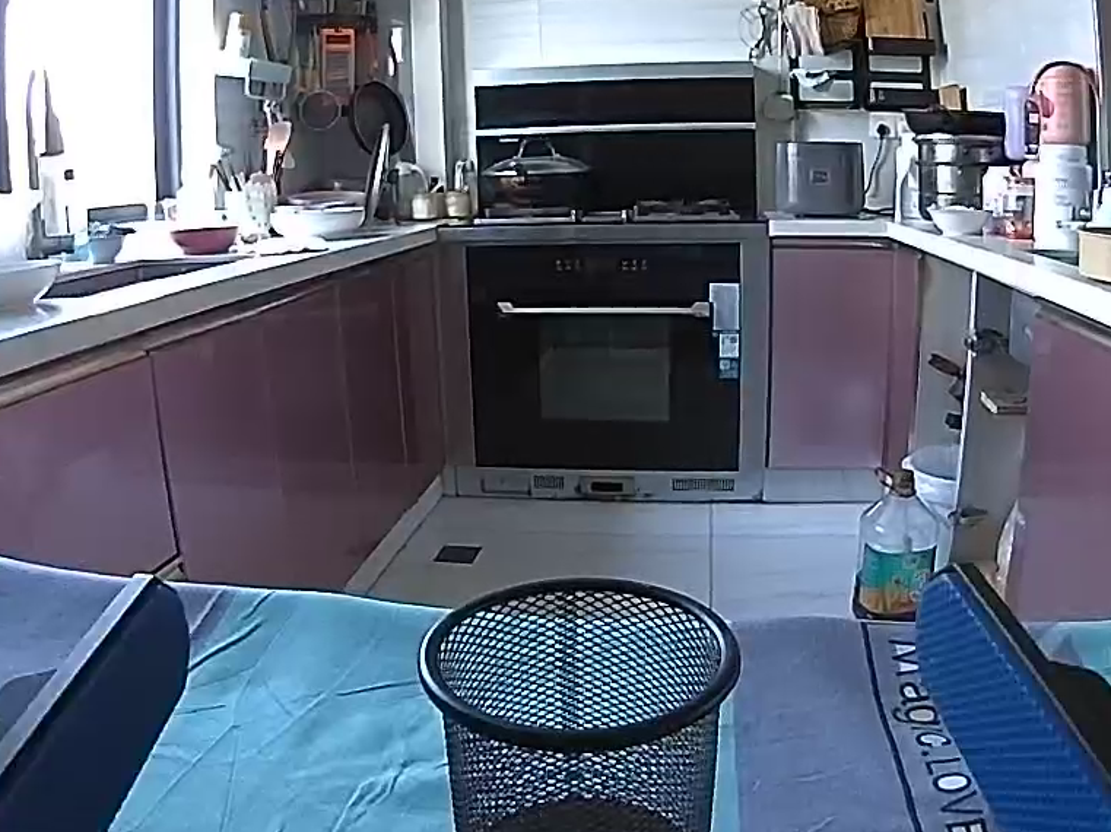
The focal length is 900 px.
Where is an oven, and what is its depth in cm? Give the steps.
Pixel: (618, 346)
Edges: (467, 360), (765, 360)
Size in pixels = 765 − 467 = 298 px
True size ≈ 85.8 cm
Distance = focal length × true size / size in pixels = 900 × 85.8 / 298 = 259.1 cm
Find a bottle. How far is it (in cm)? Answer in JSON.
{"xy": [894, 532], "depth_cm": 173.0}
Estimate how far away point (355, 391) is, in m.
2.01
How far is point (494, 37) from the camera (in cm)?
296.7
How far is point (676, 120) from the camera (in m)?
2.84
